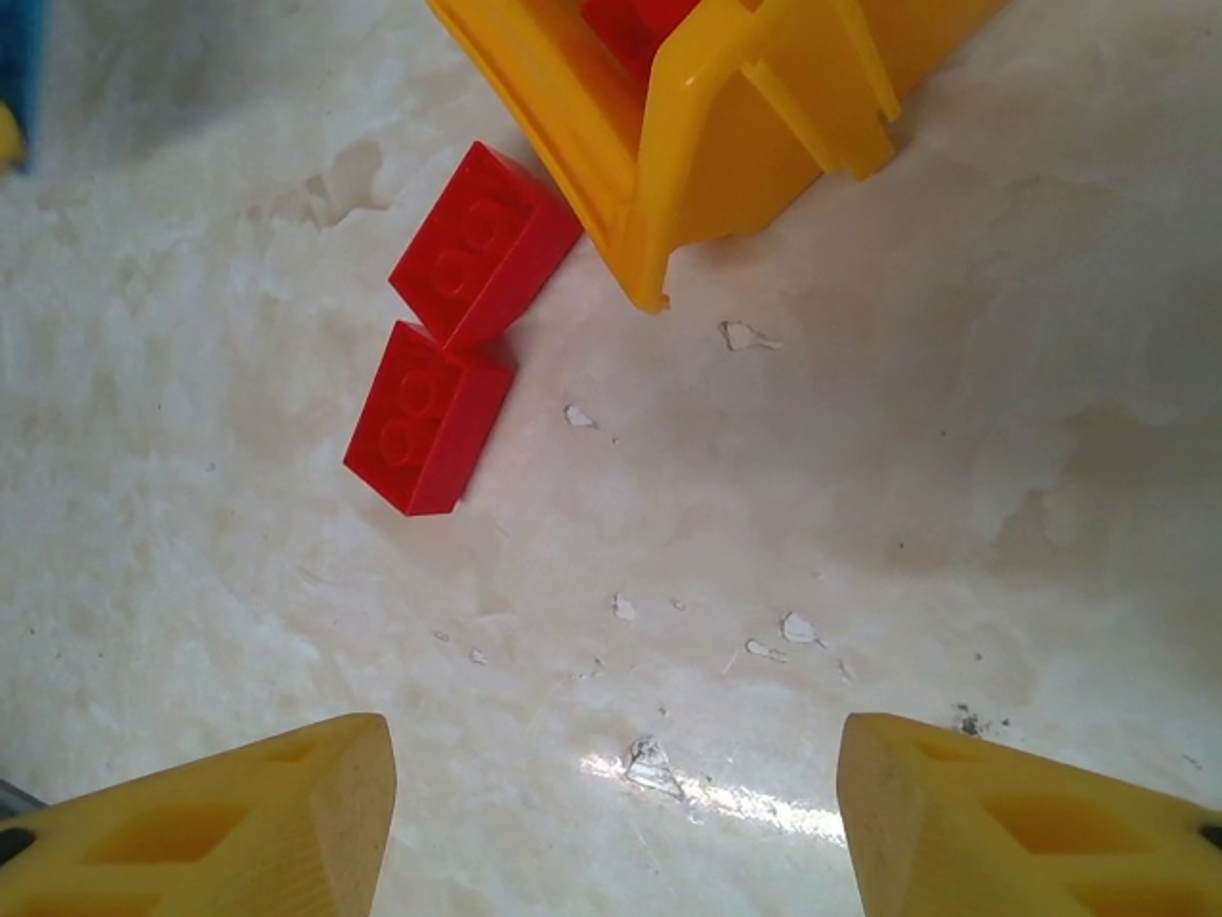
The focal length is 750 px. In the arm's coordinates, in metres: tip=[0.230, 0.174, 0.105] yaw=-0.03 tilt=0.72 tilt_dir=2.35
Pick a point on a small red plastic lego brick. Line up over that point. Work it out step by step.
Small red plastic lego brick: at (434, 402)
Where the gripper would land: (835, 626)
Error right in the picture ≈ -0.105 m
Error up in the picture ≈ 0.057 m
Picture right, in the arm's axes = (cos(yaw), sin(yaw)) = (cos(-0.03), sin(-0.03)) = (1.000, -0.030)
Picture up, in the arm's axes = (-sin(yaw), cos(yaw)) = (0.030, 1.000)
Move = error right × picture right + error up × picture up = -0.105 × (1.000, -0.030) + 0.057 × (0.030, 1.000) = (-0.103, 0.060) m
Goal = tip + move = (0.230, 0.174) + (-0.103, 0.060) = (0.127, 0.234) m
Length of the move = √((-0.103)² + 0.060²) = 0.119 m
Lined up before the move (within 0.02 m)? 0.119 ≥ 0.02, so no
